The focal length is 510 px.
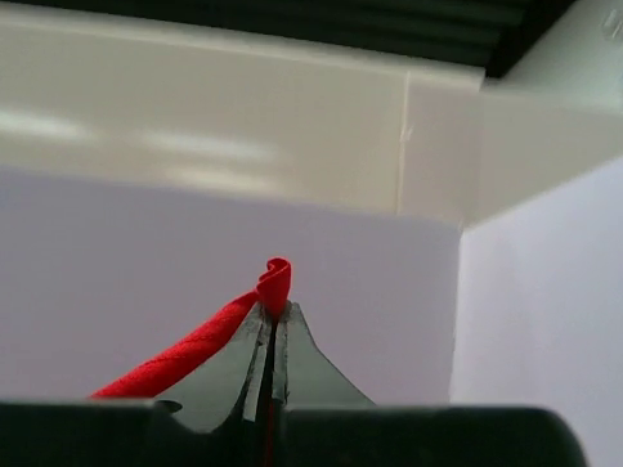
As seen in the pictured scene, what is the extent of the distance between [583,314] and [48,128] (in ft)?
2.560

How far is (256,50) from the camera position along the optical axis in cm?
83.8

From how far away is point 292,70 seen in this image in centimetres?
83.0

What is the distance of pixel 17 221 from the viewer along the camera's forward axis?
0.587 metres

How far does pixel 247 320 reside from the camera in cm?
12.4

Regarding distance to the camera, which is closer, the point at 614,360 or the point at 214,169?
the point at 614,360

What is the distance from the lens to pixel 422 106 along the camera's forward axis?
0.673 metres

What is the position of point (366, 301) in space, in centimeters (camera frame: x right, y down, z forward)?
(6.8, 8.5, 62.6)

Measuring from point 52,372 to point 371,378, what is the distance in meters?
0.375

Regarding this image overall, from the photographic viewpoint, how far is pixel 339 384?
0.085 m

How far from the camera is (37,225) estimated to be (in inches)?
23.22

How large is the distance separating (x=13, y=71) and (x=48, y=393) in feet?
1.734

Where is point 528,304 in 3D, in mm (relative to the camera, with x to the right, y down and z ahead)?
(209, 68, 486)

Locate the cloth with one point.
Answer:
[189,353]

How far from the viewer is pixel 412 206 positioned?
2.197 ft

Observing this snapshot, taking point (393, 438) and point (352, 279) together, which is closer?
point (393, 438)

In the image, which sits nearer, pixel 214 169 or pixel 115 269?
pixel 115 269

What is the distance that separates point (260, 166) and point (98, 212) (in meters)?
0.289
